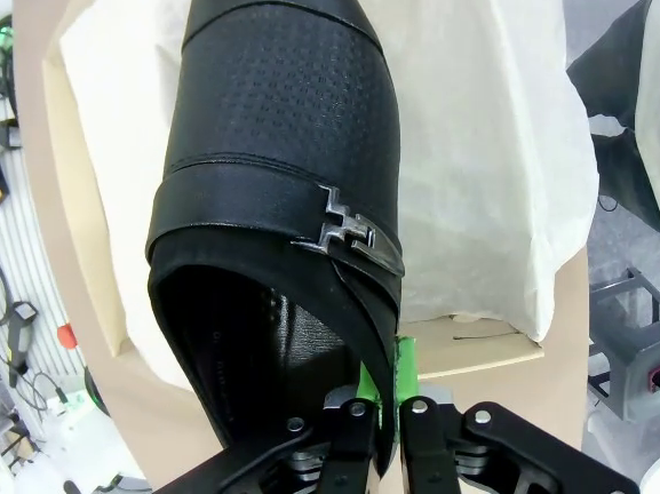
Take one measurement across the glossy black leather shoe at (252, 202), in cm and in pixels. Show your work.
Physical span ≈ 8.0 cm
Opposite edges: (156, 197), (396, 211)
Apparent span = √((396 - 156)² + (211 - 197)²) = 240 px
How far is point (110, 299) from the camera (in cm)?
37.5
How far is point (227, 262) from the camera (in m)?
0.10
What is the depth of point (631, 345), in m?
0.86
